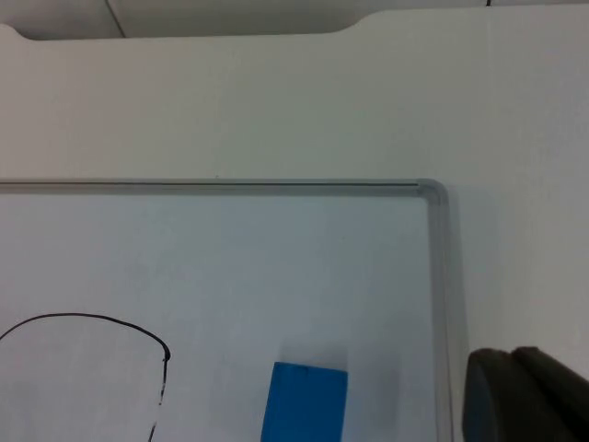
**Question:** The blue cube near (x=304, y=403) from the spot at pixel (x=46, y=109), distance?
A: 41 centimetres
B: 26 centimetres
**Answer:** A

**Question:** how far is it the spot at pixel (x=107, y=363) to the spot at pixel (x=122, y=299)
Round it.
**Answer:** 5 centimetres.

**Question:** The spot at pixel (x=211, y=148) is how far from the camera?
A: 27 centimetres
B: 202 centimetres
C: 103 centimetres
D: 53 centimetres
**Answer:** D

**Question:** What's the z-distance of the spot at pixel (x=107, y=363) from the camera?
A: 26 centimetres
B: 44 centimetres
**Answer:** B

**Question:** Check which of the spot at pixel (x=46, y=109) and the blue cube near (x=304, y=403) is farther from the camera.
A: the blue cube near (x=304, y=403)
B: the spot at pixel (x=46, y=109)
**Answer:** B

